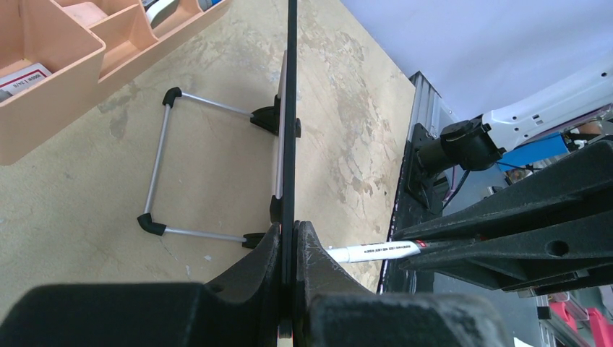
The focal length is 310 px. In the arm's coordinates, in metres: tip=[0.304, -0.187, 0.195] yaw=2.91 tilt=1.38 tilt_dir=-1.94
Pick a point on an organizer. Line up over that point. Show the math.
Organizer: pixel (95, 54)
Spot straight below the gripper: (180, 283)
Gap right in the image ~ -0.113 m
Gap up in the image ~ 0.128 m
Image right, in the arm's axes = (cos(yaw), sin(yaw)) = (cos(2.91), sin(2.91)) = (-0.973, 0.230)
Image up, in the arm's axes = (-sin(yaw), cos(yaw)) = (-0.230, -0.973)
Move = gap right * image right + gap up * image up = -0.113 * (-0.973, 0.230) + 0.128 * (-0.230, -0.973) = (0.081, -0.151) m
Target = tip + move = (0.304, -0.187) + (0.081, -0.151) = (0.385, -0.338) m
Distance to move = sqrt(0.081**2 + (-0.151)**2) = 0.171 m
Lined up before moving (within 0.02 m)? 0.171 >= 0.02, so no
